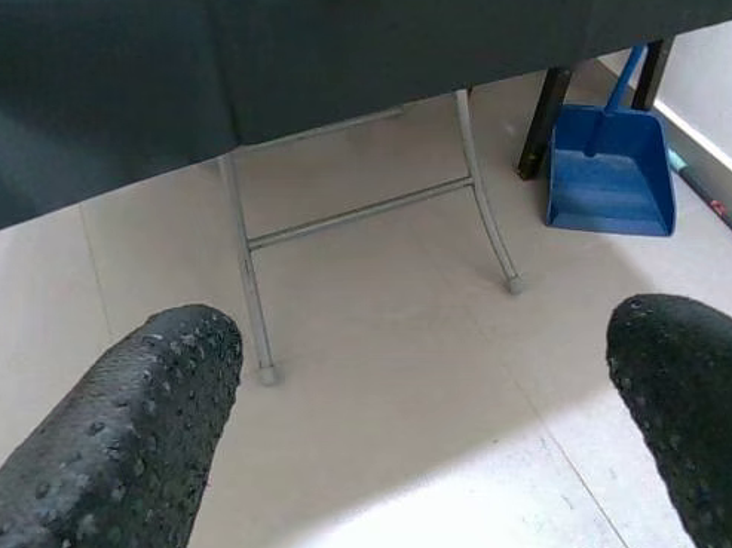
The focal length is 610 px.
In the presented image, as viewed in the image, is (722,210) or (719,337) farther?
(722,210)

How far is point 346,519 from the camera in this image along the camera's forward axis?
0.800m

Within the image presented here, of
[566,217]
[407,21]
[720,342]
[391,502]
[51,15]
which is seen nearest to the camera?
[720,342]

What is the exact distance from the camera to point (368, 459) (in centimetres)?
84.6

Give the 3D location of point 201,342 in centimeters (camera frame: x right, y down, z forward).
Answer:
(-2.4, 1.0, 8.7)

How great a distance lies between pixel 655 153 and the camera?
3.766 feet

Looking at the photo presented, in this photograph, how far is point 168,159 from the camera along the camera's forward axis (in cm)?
33.6

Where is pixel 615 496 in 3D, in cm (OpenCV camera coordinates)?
(35.3, 31.6, 83.7)

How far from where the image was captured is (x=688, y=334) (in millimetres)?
83

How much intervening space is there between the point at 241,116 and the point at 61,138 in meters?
0.093

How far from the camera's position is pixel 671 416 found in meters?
0.081

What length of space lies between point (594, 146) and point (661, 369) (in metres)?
1.209

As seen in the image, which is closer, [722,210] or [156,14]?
[156,14]

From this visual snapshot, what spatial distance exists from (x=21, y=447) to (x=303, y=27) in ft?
0.980

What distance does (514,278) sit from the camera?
3.359ft

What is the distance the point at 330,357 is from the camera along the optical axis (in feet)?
3.045

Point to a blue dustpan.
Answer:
(610, 183)
